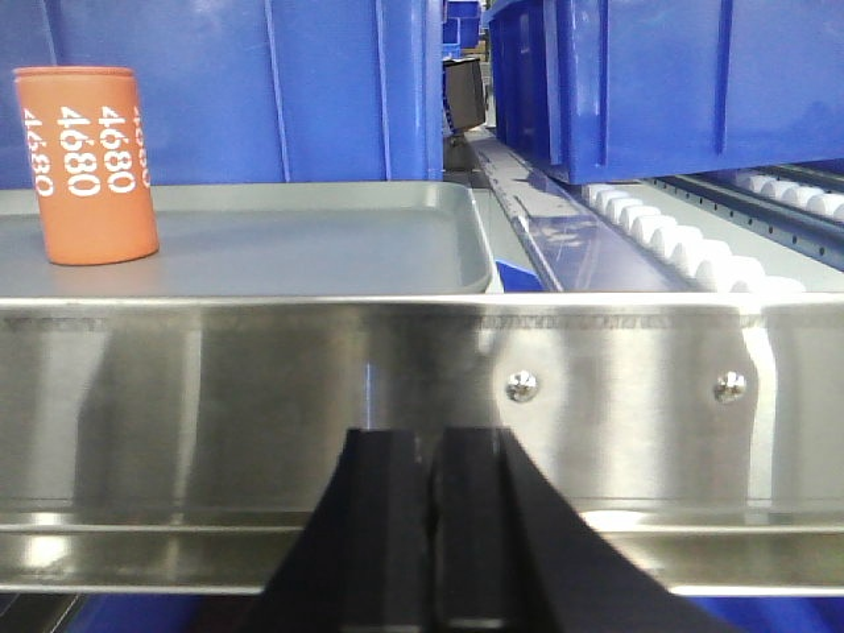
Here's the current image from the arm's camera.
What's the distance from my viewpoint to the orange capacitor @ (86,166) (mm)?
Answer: That's 265 mm.
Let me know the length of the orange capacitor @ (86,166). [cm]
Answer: 8.0 cm.
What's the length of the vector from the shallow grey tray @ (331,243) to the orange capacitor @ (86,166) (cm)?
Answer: The distance is about 11.3 cm.
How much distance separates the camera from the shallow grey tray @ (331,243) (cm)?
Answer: About 32.8 cm from the camera.
